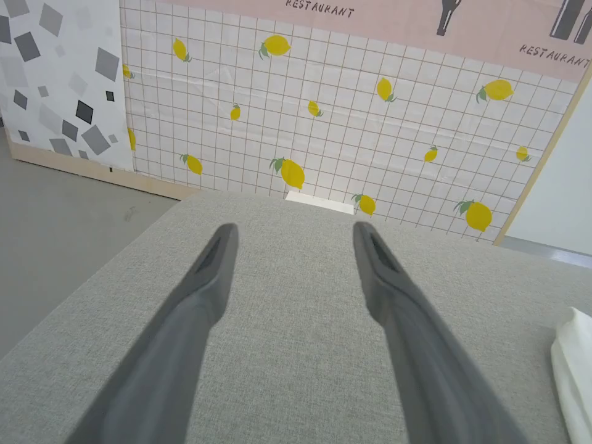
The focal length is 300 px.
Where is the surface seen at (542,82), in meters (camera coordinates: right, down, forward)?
(0.628, -0.356, 0.761)

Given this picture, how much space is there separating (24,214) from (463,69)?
1.374 meters

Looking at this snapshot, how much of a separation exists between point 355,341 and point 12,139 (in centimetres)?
150.7

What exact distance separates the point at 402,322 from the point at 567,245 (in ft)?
4.746

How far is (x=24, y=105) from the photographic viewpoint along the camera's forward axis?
1.017 meters

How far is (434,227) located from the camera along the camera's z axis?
3.252ft

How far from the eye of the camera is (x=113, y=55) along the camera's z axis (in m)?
0.881

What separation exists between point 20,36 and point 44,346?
3.947ft

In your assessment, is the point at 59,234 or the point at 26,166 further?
the point at 26,166

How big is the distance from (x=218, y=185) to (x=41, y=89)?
2.316 feet

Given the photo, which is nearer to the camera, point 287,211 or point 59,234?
point 287,211

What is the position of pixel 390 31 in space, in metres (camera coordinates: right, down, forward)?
(0.242, -0.487, 0.760)

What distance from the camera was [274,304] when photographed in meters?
0.287

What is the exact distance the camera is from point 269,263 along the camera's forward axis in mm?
339

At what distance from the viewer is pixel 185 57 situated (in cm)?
85.8

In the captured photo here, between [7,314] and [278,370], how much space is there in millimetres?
756

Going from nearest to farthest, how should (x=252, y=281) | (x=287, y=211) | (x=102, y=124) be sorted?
(x=252, y=281) < (x=287, y=211) < (x=102, y=124)

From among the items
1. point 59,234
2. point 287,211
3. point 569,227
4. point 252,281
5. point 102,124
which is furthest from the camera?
point 569,227

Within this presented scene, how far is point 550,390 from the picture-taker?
248 millimetres

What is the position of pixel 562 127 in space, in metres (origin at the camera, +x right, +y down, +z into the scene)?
(0.709, -0.250, 0.802)

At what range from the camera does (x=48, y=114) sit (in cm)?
102.1

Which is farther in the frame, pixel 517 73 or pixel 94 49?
pixel 94 49

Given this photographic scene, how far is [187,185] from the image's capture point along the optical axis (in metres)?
1.074
